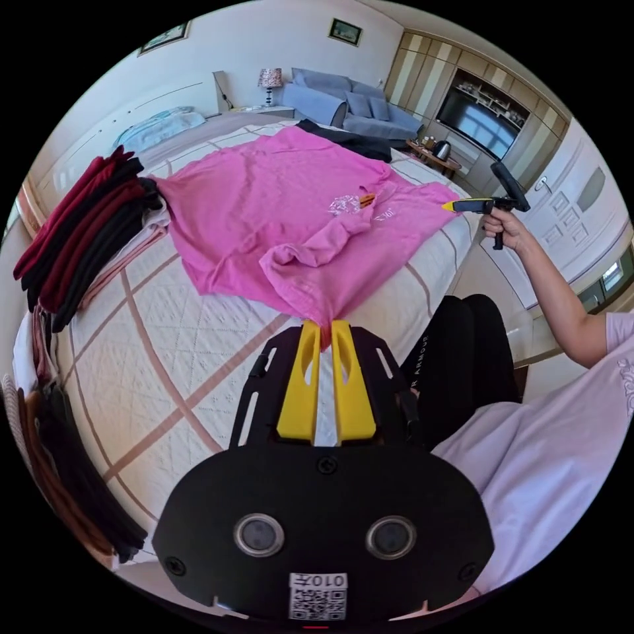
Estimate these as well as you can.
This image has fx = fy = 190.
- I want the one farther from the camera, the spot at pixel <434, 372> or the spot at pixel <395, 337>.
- the spot at pixel <434, 372>
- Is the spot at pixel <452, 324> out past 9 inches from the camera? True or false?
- true
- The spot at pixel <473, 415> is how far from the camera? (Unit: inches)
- around 9 inches
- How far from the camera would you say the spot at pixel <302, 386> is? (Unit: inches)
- around 3 inches
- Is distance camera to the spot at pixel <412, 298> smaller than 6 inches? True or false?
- false
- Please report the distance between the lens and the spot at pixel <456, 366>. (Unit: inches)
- around 11 inches
